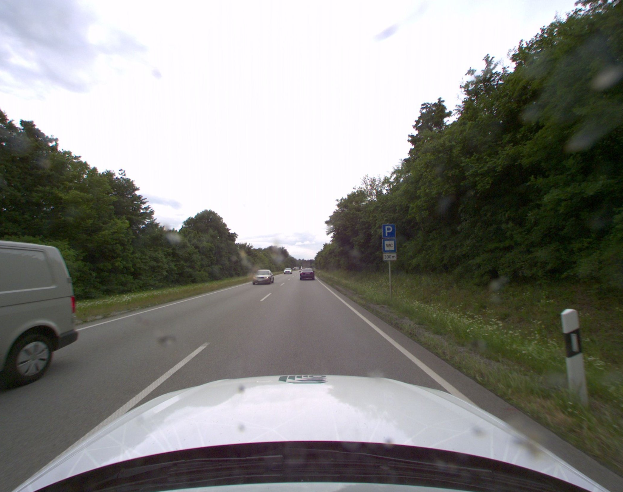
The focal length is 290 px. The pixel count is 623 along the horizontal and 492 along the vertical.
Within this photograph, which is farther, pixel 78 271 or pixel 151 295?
pixel 151 295

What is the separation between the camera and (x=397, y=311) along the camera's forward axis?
9916 mm

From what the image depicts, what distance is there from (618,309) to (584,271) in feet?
6.59

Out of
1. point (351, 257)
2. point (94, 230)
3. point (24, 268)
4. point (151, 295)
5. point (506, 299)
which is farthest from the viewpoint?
point (351, 257)

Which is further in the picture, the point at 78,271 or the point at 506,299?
the point at 506,299

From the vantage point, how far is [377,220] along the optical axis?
25.9 metres

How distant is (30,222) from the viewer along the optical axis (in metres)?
19.7

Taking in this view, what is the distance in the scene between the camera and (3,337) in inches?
131

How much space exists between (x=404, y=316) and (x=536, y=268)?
3995 mm

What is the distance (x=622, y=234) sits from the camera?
648 centimetres

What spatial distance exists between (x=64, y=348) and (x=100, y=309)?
0.96m

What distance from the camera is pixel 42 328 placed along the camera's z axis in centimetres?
384

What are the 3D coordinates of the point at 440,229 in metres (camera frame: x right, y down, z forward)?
(6.79, -0.80, 15.83)

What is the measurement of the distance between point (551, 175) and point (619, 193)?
1.84 metres

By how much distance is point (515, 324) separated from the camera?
802 centimetres

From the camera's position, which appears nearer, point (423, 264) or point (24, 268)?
point (24, 268)

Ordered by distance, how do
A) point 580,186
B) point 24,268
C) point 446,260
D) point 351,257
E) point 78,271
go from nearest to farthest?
point 24,268, point 78,271, point 580,186, point 446,260, point 351,257

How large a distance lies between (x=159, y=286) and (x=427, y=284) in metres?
27.0

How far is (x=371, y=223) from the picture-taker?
27.6 meters

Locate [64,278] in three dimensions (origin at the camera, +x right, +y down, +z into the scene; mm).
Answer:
(-3928, 511, 4387)

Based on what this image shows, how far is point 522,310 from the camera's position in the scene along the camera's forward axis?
8.29m

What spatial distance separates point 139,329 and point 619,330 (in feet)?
34.5

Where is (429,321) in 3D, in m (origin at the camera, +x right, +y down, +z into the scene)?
(3.33, 2.11, 8.22)
